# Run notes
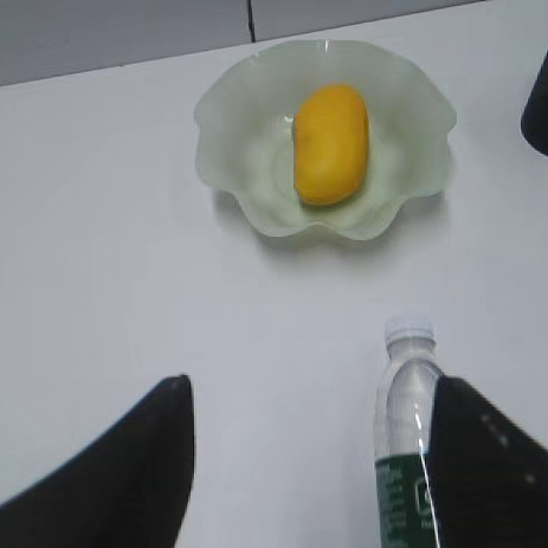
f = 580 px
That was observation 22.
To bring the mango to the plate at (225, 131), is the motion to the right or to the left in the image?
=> left
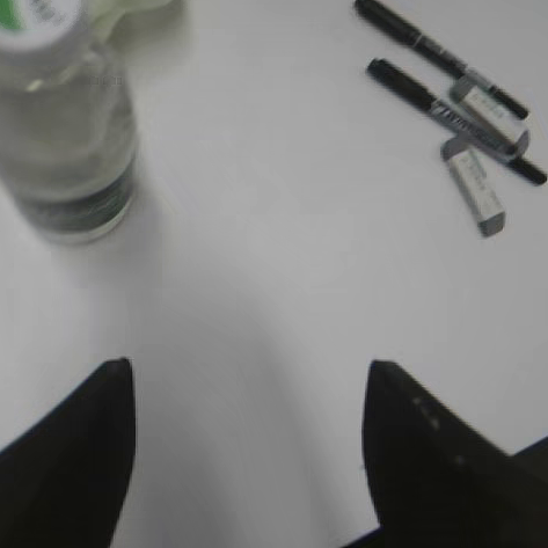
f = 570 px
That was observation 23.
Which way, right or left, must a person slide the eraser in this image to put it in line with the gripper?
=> left
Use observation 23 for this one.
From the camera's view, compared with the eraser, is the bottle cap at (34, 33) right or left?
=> left
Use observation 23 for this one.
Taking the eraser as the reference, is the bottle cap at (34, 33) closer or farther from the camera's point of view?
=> closer
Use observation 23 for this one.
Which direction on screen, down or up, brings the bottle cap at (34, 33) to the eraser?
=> down
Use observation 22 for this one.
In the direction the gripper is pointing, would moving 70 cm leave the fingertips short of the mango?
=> no
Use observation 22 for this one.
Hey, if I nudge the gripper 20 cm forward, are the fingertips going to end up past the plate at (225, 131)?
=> no
